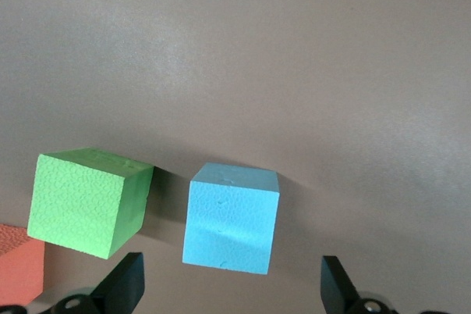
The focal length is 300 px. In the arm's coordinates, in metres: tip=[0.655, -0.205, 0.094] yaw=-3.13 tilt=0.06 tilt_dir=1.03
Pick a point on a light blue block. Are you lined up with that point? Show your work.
Light blue block: at (231, 217)
Spot straight below the gripper: (238, 241)
Offset right in the image ≈ -0.004 m
Offset up in the image ≈ 0.017 m
Image right, in the arm's axes = (cos(yaw), sin(yaw)) = (cos(-3.13), sin(-3.13)) = (-1.000, -0.012)
Image up, in the arm's axes = (-sin(yaw), cos(yaw)) = (0.012, -1.000)
Move = offset right × image right + offset up × image up = -0.004 × (-1.000, -0.012) + 0.017 × (0.012, -1.000) = (0.004, -0.017) m
New position = tip + move = (0.655, -0.205) + (0.004, -0.017) = (0.659, -0.222) m
Length of the move = √(0.004² + (-0.017)²) = 0.017 m
Lined up (within 0.02 m)? 0.017 < 0.02, so yes
